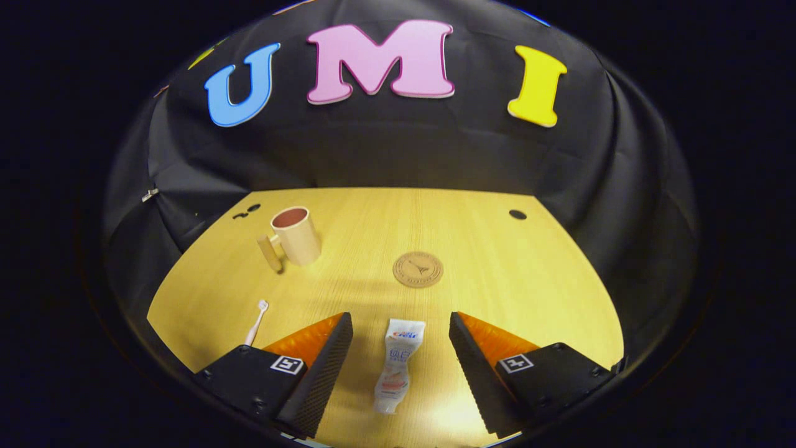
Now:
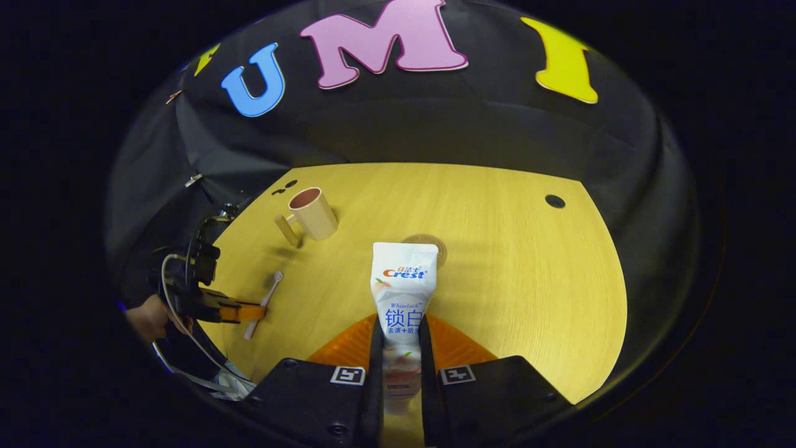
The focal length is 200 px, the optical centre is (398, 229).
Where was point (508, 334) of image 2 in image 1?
[520, 323]
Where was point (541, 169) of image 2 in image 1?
[501, 189]
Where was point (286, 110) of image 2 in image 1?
[263, 123]
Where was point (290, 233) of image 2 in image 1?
[273, 256]
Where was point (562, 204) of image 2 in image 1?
[524, 216]
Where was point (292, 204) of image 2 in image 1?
[275, 223]
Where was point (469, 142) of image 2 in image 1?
[440, 166]
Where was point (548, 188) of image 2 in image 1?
[509, 204]
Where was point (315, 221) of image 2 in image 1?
[301, 243]
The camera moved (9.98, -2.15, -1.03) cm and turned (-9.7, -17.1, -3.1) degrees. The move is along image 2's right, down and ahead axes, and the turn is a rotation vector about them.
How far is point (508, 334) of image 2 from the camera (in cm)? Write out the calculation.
In image 1: (520, 323)
Lens distortion: too large to triangulate
Depth ≈ 21.2 cm
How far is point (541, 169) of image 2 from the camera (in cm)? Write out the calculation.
In image 1: (501, 189)
Lens distortion: too large to triangulate
Depth ≈ 45.3 cm
